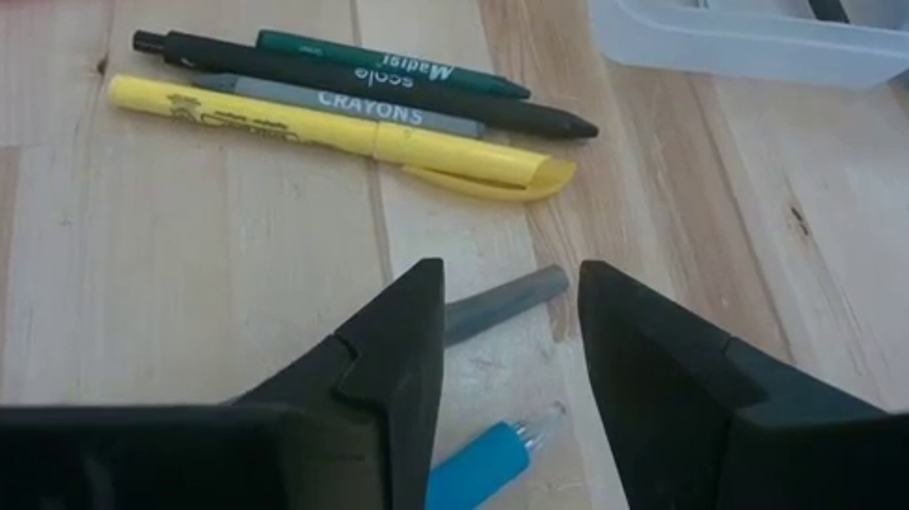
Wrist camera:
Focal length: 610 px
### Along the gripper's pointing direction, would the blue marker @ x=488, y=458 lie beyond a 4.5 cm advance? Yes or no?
No.

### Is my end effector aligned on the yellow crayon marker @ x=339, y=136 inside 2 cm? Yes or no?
No.

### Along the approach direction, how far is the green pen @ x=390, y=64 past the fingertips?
Still 9.5 cm.

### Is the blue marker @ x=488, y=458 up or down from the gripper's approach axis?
To aim directly at the blue marker @ x=488, y=458, the end effector must shift, in its own frame, down.

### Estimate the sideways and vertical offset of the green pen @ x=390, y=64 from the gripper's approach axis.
To line the gripper up with the green pen @ x=390, y=64 in its own frame, it should move 3.2 cm to the left and 2.3 cm up.

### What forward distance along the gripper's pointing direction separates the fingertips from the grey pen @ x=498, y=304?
Looks like 5.3 cm.

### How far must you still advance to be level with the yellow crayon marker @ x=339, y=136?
7.5 cm along the approach axis.

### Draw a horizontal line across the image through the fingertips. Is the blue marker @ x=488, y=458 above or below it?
In the image, the blue marker @ x=488, y=458 is below the fingertips.

